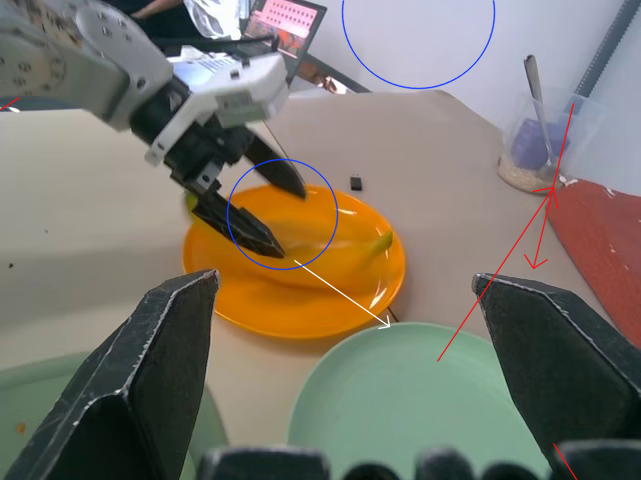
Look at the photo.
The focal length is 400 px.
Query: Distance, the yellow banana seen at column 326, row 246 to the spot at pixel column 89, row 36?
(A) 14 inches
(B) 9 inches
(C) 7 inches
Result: B
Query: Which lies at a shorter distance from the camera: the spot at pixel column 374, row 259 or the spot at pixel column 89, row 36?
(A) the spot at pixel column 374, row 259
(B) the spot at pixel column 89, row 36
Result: B
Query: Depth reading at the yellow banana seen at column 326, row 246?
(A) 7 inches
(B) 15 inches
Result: B
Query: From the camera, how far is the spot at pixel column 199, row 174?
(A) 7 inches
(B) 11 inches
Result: B
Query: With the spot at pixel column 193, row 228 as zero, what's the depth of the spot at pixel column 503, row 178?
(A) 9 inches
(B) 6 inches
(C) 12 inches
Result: A
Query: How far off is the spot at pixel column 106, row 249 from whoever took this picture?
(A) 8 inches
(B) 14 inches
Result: B
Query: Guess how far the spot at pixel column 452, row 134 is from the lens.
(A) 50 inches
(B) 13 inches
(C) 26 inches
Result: C
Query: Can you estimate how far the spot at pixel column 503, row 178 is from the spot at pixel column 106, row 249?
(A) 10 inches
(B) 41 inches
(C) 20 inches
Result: C
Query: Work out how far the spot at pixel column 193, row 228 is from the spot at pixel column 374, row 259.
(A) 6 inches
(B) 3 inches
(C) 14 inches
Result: A
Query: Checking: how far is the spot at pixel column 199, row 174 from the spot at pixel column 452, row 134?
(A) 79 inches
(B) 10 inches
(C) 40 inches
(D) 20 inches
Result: D
